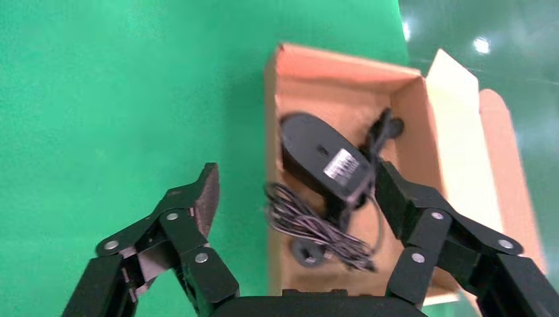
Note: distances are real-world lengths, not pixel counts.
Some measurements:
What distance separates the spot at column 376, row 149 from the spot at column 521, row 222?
roughly 262 millimetres
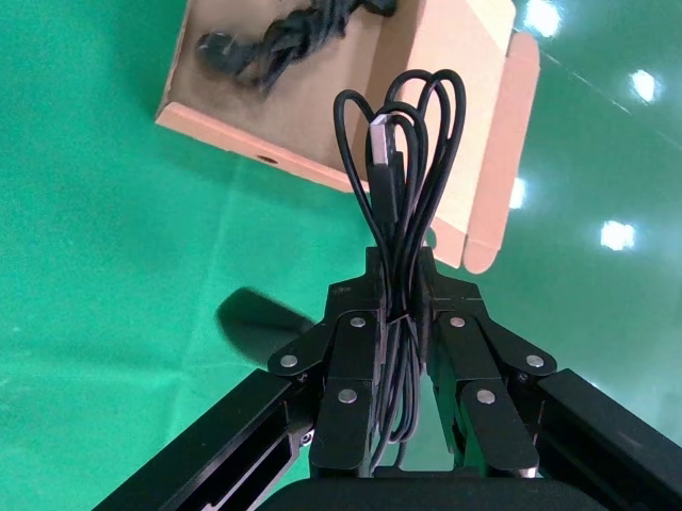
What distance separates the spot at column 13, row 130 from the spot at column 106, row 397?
roughly 197 millimetres
